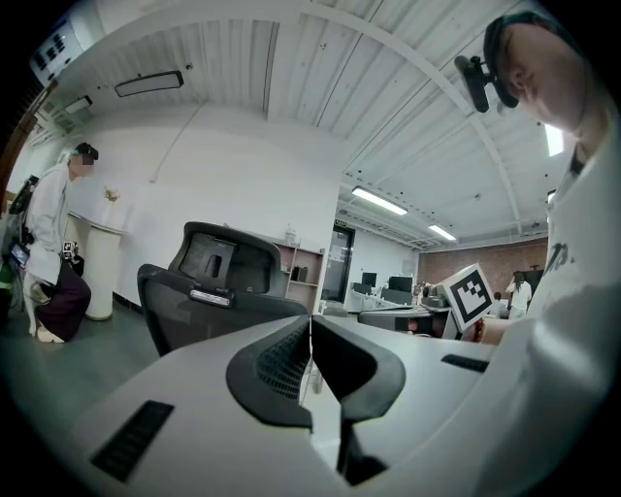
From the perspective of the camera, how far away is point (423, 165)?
172.3 cm

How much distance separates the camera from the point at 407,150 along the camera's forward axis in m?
1.590

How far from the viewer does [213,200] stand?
1161 millimetres

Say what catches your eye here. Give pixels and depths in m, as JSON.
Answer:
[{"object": "backrest", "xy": [210, 305], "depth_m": 0.274}]

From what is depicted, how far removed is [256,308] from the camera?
314 mm

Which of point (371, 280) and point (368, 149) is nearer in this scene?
point (368, 149)

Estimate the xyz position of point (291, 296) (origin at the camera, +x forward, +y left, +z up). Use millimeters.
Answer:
(1230, 158, -444)

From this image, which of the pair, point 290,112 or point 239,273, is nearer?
point 239,273

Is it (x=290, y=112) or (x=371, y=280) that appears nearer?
(x=290, y=112)

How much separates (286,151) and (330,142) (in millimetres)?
613

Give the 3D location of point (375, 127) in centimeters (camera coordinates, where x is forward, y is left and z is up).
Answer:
(141.0, -80.8, 144.2)

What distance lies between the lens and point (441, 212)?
2689 millimetres

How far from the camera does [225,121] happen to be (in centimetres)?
125.6

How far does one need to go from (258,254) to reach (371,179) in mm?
2687

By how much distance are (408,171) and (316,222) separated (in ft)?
6.196

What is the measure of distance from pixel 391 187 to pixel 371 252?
2.249 m

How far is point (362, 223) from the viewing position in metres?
3.966

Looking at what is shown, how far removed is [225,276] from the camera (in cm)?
26.9
